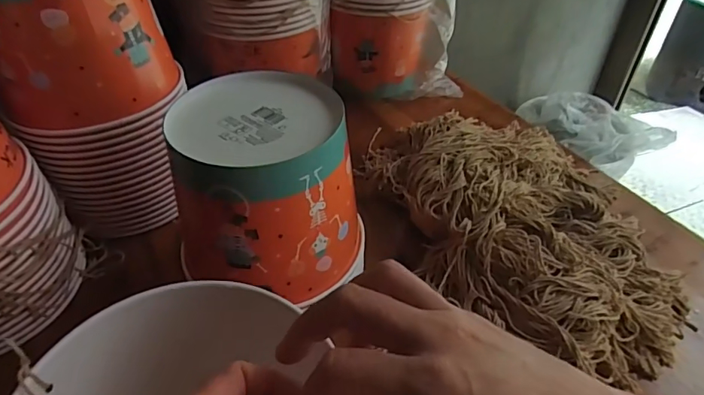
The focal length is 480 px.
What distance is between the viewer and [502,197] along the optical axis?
1.462ft

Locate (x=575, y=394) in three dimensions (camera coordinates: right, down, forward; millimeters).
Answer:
(92, 81, 198)

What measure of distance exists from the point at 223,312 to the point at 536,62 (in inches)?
46.21

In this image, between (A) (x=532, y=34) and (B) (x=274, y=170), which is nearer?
(B) (x=274, y=170)

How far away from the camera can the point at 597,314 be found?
364 mm

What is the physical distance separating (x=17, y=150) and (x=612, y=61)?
1.45 m

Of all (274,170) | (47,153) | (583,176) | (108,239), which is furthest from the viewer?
(583,176)

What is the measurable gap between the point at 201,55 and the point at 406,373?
49.2 cm

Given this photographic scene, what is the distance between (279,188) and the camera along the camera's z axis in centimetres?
32.2

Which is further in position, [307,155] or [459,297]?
[459,297]

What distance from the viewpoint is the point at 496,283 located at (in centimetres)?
39.4

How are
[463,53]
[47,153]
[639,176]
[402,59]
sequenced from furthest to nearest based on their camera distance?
[639,176]
[463,53]
[402,59]
[47,153]

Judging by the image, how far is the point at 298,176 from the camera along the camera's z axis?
0.32m

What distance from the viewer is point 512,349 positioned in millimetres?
206

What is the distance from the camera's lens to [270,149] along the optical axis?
330mm

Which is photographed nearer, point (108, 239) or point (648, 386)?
point (648, 386)

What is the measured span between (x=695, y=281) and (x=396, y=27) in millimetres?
431

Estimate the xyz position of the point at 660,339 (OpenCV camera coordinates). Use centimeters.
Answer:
(24.9, 11.5, 39.0)

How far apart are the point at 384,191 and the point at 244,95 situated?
0.20 m

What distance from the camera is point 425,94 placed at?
68.6 cm

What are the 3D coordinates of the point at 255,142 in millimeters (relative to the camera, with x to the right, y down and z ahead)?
(-68, -39, 341)

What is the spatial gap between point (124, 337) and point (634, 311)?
1.242 feet

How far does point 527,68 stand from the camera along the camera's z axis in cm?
125.1
